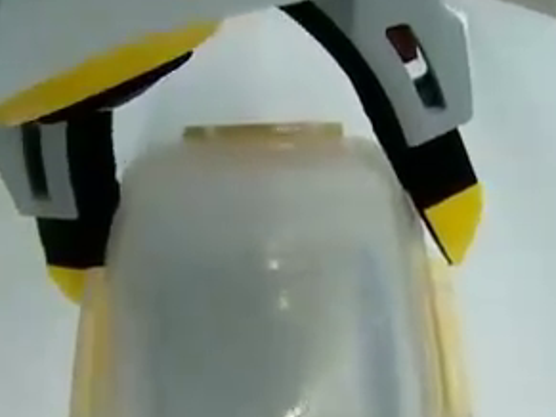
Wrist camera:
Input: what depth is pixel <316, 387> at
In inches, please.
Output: 4.4 in
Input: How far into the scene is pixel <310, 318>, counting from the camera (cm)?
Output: 12.2 cm
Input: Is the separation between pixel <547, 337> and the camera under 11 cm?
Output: No
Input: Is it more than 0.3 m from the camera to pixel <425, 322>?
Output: No
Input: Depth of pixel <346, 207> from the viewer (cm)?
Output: 14.4 cm
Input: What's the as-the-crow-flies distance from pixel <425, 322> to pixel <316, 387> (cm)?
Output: 4.3 cm
